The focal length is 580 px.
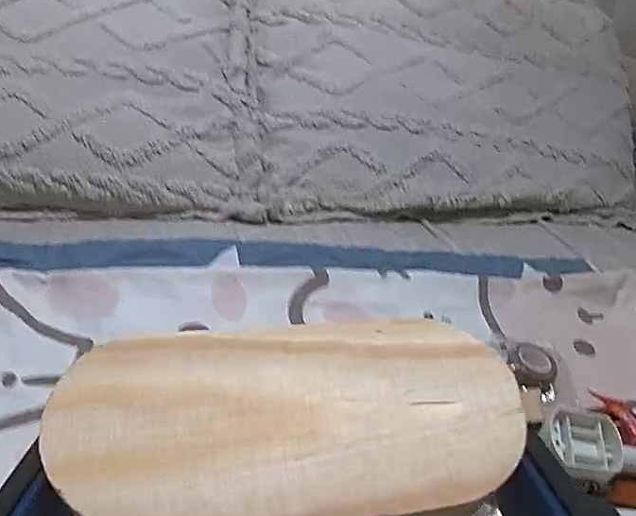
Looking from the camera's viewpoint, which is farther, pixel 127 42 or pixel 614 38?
pixel 614 38

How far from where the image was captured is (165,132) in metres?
0.641

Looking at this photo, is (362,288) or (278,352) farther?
(362,288)

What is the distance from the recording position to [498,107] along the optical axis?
0.796 metres

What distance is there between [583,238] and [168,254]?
584 millimetres

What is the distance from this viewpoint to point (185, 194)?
641 millimetres

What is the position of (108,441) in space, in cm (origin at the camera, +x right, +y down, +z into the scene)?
(-3.4, 3.0, 8.8)

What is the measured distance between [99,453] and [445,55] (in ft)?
2.620

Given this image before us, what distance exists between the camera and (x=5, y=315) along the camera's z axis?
0.404m

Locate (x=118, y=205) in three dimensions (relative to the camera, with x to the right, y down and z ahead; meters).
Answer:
(-0.218, -0.059, 0.611)

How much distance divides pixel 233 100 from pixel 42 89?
9.38 inches

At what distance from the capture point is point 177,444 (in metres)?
0.088

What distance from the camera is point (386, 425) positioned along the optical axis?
9.3 cm

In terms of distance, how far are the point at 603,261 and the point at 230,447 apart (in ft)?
2.465

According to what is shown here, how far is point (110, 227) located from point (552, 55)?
707 millimetres

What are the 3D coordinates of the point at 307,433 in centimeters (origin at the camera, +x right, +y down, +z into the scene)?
(-0.2, 2.8, 9.1)

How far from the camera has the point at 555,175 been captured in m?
0.814

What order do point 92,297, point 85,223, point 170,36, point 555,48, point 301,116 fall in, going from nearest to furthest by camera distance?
1. point 92,297
2. point 85,223
3. point 170,36
4. point 301,116
5. point 555,48

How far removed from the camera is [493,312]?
525 mm

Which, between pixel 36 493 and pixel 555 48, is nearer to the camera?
pixel 36 493

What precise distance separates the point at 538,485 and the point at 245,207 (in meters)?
0.594

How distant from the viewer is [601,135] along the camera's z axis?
856mm

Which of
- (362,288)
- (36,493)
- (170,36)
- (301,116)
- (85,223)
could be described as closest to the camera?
(36,493)
